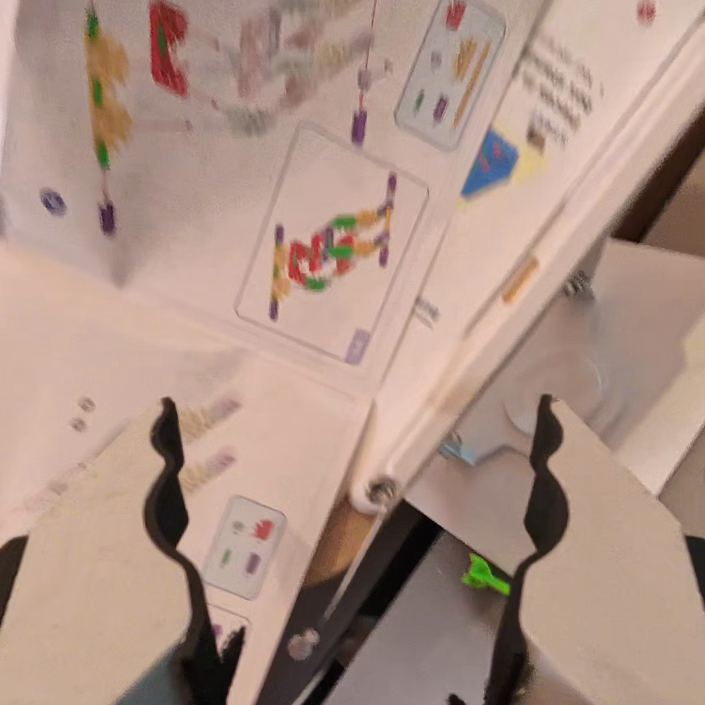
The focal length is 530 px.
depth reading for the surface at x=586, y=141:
208 millimetres
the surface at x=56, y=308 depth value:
204 millimetres
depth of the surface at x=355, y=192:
209 millimetres
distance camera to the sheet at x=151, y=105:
204 millimetres
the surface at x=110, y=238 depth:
205 millimetres
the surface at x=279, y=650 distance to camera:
202 millimetres
